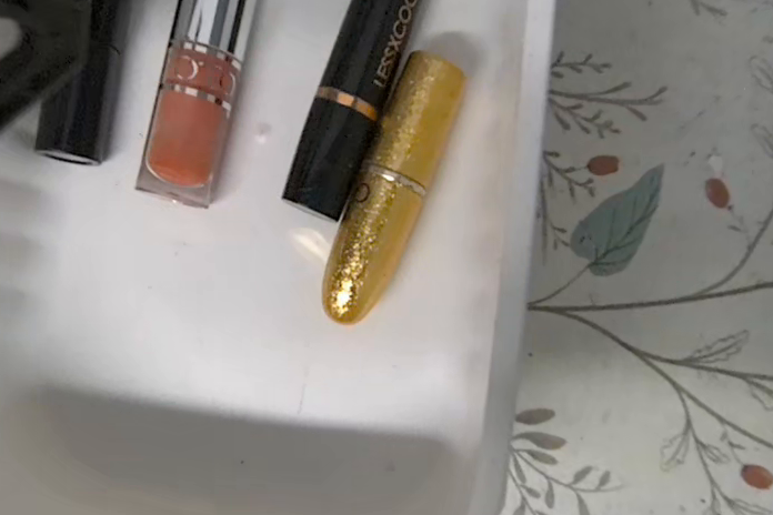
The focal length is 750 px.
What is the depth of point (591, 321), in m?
0.215
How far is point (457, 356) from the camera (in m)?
0.217
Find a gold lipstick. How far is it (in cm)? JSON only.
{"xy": [403, 158], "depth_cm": 21.1}
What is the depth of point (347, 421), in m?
0.223
